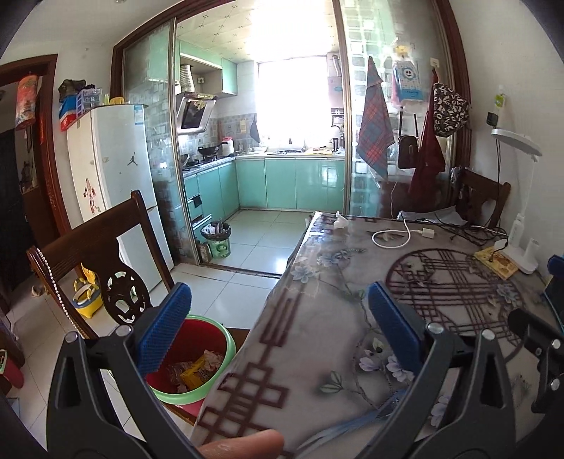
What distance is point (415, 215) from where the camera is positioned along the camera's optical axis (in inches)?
39.76

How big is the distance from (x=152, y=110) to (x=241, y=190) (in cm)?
177.2

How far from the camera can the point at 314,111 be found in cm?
280.3

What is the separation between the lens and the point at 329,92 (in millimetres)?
2563

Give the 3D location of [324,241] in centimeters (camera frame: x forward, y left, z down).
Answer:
(64.4, -12.9, 6.0)

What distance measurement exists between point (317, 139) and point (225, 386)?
3099mm

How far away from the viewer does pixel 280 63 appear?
107.12 inches

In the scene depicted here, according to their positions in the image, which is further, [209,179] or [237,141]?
[237,141]

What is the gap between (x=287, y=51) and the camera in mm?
2441

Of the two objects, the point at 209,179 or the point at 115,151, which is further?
the point at 209,179

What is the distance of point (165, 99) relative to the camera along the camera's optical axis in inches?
52.32

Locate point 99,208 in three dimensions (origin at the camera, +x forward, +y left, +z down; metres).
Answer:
(1.129, 1.274, -0.090)

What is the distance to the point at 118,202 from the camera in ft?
3.864

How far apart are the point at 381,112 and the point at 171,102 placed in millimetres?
1455

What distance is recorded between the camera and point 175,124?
141.3cm

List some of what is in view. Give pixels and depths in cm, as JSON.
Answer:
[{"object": "yellow packet", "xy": [196, 371], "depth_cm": 42.8}, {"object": "crumpled white tissue", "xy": [341, 221], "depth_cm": 71.1}, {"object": "dark wooden chair", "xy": [106, 240], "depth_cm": 45.3}]

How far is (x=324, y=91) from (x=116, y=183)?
9.244 feet

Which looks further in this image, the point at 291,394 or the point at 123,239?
the point at 123,239
